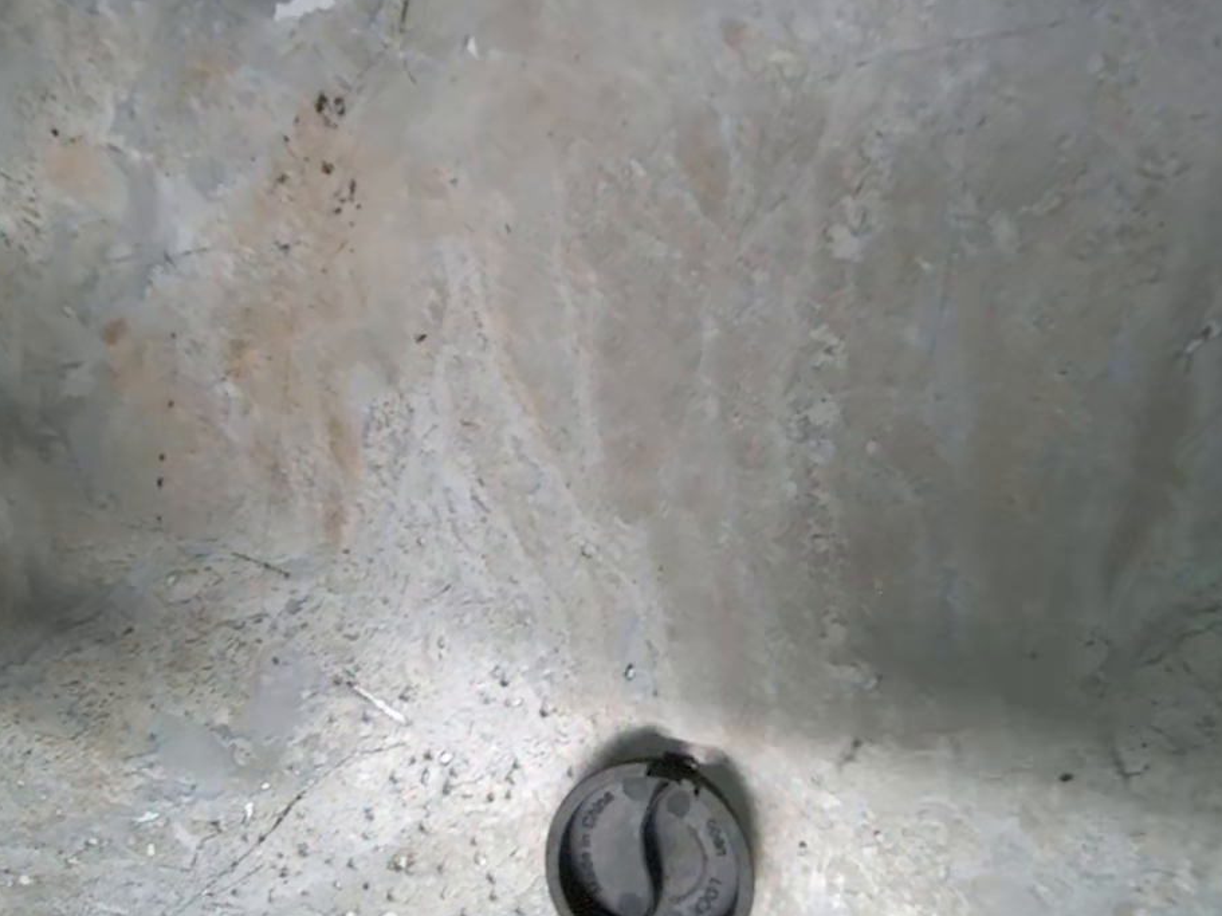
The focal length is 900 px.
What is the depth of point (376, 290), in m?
0.162
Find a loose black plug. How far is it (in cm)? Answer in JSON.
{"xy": [652, 865], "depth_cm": 16.0}
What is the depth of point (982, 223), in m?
0.143
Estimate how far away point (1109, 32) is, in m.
0.137
